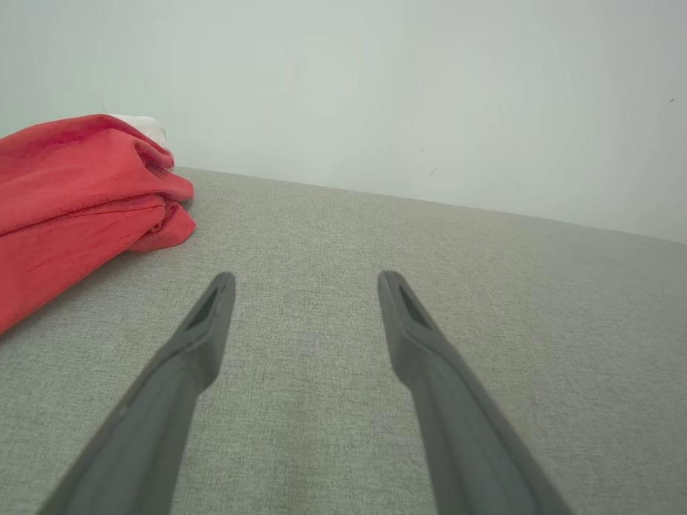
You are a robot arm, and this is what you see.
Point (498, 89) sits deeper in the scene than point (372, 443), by 43.8 cm.
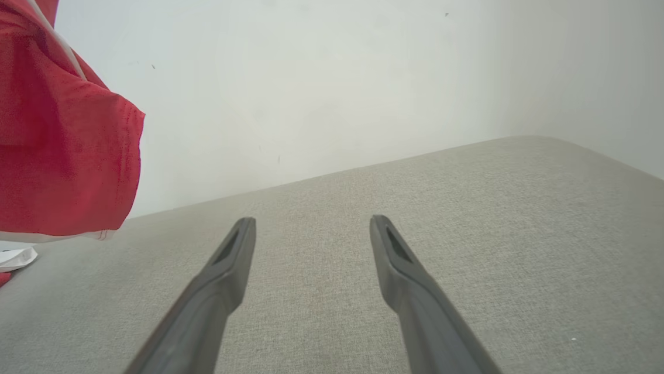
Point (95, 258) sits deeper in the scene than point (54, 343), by 13.5 cm.
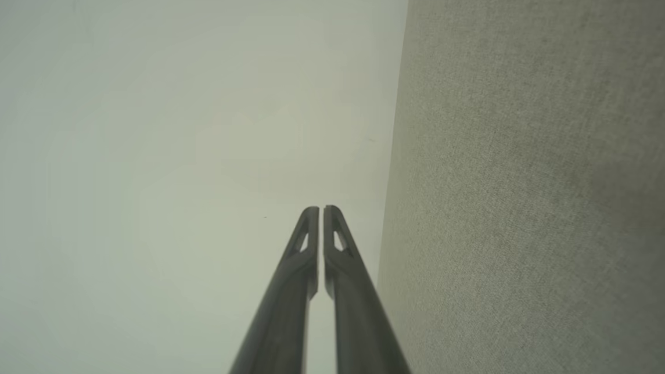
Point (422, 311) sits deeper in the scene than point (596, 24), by 18.6 cm.
